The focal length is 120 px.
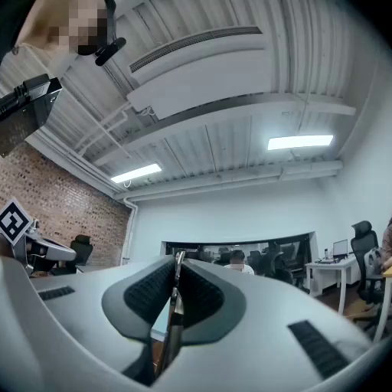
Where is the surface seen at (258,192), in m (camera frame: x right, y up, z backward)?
(1.342, 0.071, -2.388)

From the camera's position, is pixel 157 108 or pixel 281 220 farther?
pixel 281 220

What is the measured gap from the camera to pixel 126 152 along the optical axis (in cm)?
152.9

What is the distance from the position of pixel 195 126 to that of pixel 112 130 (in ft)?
4.36

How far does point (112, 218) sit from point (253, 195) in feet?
10.87

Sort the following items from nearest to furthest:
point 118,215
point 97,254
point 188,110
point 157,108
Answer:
1. point 157,108
2. point 188,110
3. point 97,254
4. point 118,215

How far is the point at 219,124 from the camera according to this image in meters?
1.56

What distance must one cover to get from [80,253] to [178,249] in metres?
1.96

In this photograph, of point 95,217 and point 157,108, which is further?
point 95,217

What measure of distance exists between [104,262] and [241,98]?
3.91 m

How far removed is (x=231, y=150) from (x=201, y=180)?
0.77m

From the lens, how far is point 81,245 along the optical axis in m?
1.31

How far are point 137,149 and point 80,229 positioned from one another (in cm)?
199.8

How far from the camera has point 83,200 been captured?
1741 millimetres

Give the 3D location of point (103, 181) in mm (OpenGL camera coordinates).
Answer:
(-1969, 324, -2004)

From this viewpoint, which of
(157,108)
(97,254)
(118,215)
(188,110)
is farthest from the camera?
(118,215)

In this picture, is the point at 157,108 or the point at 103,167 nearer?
the point at 157,108

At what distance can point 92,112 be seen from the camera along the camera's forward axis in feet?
3.40

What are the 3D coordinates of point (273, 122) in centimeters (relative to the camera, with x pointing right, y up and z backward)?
(123.3, 110.4, -147.6)

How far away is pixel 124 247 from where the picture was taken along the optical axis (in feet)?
7.83

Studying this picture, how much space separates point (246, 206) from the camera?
2345 mm

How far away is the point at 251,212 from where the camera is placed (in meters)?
2.27

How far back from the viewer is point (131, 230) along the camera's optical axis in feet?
8.50
